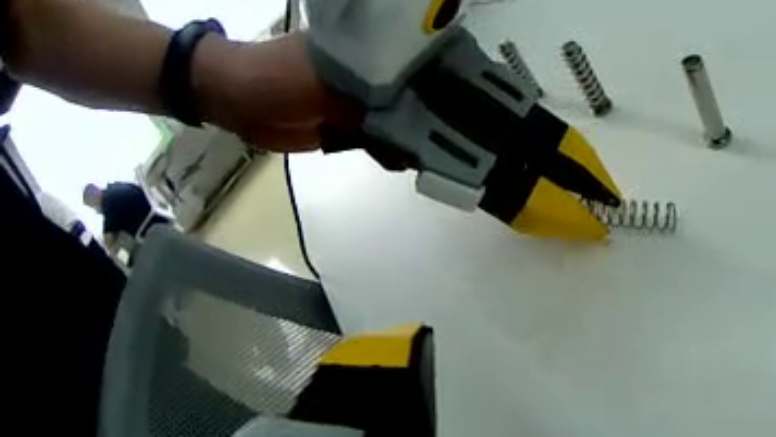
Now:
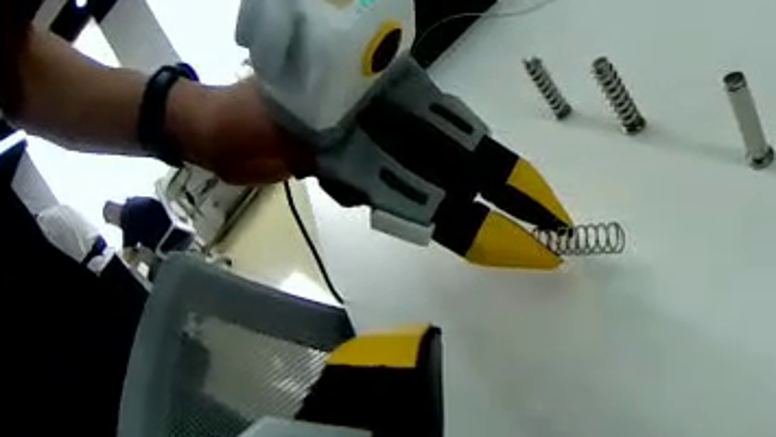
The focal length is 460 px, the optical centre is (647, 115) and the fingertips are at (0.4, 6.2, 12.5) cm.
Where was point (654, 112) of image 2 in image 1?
[621, 95]
